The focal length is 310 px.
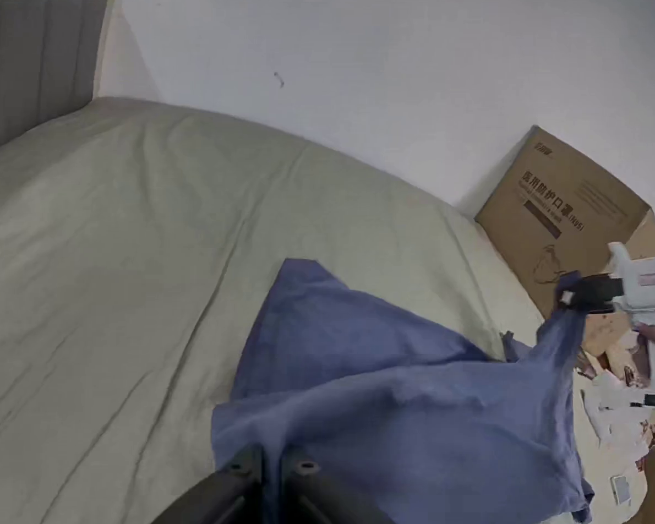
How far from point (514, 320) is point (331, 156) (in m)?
0.69

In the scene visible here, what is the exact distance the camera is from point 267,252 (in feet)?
1.39

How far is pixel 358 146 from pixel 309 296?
830 mm

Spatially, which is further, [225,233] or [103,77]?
[103,77]

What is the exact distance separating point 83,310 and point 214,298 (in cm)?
13.9

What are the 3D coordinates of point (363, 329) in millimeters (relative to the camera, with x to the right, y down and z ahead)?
(44, 81, 375)

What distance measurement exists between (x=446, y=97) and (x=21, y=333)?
1.24 meters

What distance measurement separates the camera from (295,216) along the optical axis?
54.0 centimetres

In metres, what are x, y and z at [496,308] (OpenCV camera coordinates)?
(0.389, 0.089, 0.654)

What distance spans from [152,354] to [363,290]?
0.980ft

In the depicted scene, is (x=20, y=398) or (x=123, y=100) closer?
(x=20, y=398)

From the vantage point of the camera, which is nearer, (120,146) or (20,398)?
(20,398)

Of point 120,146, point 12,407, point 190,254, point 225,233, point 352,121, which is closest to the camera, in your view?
point 12,407

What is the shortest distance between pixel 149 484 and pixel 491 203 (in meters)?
1.40

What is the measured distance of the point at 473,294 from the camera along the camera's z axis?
25.17 inches

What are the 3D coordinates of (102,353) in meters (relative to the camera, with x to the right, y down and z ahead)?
(-0.193, 0.073, 0.213)

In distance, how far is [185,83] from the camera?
0.85 meters

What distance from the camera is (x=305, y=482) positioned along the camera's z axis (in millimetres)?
73

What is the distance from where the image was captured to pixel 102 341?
0.726ft

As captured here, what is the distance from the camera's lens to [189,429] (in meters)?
0.20

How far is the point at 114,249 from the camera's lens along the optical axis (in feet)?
1.01

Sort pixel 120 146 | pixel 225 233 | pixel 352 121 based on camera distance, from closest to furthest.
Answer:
pixel 225 233
pixel 120 146
pixel 352 121

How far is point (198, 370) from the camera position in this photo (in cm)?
24.6
